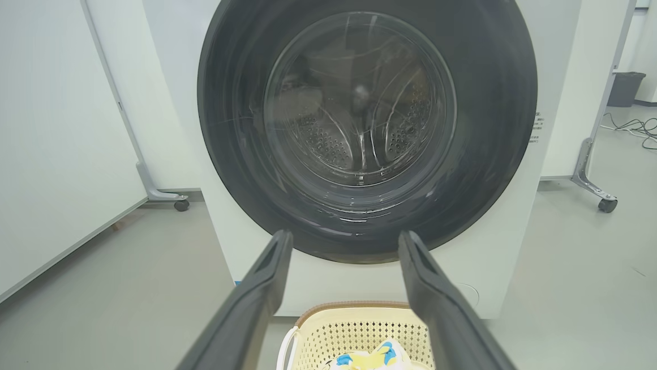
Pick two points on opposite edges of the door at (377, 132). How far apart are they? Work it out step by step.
Physical span ≈ 46.7 cm
Endpoints: (202, 132), (531, 132)
Apparent span = 531 − 202 = 329 px
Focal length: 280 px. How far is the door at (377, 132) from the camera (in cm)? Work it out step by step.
Depth = focal length × physical span / apparent span = 280 × 46.7 / 329 = 39.7 cm
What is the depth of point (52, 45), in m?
0.84
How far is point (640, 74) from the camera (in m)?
2.41
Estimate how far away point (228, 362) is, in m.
0.06
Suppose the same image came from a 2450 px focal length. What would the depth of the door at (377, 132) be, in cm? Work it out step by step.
Depth = focal length × physical span / apparent span = 2450 × 46.7 / 329 = 347.8 cm
